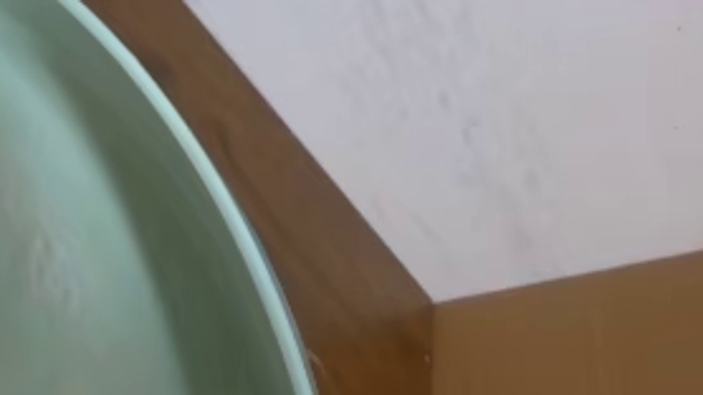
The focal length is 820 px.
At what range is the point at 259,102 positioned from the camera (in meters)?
0.68

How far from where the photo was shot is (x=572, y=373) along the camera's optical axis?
2.548ft

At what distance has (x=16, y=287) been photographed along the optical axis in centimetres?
10.8

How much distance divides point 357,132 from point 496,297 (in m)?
0.27

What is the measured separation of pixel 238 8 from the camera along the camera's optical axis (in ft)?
2.03

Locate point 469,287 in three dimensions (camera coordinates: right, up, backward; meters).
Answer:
(0.127, -0.099, -0.896)

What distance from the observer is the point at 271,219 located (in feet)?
2.11

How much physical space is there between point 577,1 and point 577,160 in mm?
170

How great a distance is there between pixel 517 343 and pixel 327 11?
39.7cm

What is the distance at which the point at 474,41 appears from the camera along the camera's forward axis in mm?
634

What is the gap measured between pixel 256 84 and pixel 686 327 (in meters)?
0.44

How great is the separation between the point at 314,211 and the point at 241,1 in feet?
0.63

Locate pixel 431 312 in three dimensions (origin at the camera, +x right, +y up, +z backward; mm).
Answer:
(86, -126, -893)

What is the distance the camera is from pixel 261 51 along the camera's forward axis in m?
0.65

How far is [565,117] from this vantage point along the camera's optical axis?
2.270 feet

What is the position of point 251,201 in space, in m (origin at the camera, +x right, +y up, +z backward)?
(-0.076, -0.004, -0.622)

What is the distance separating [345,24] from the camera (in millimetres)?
625

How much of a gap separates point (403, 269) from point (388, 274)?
0.04m
